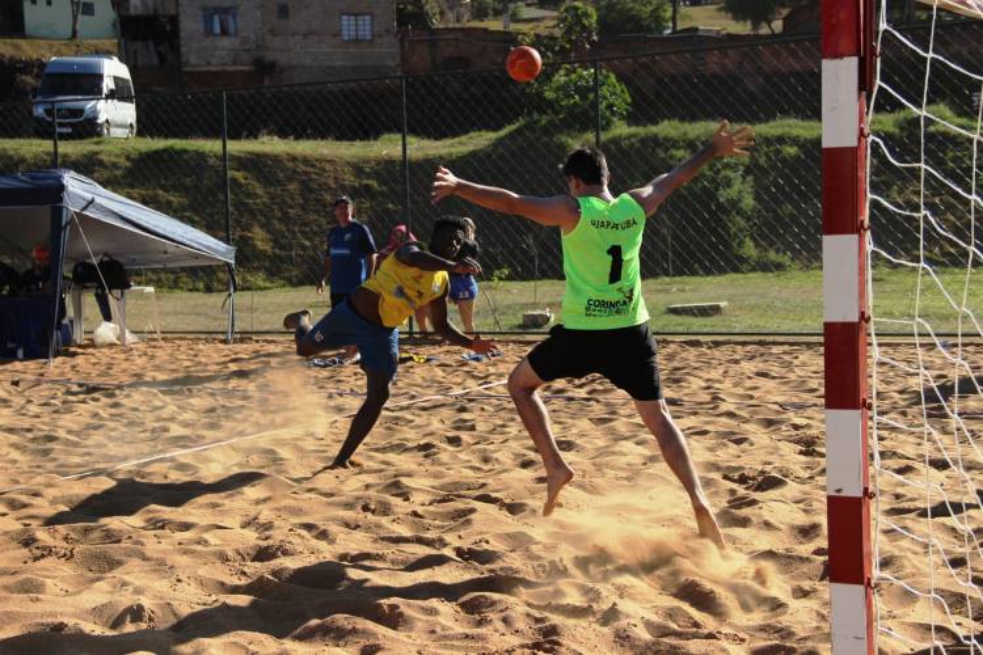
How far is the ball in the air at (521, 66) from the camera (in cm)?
818.0
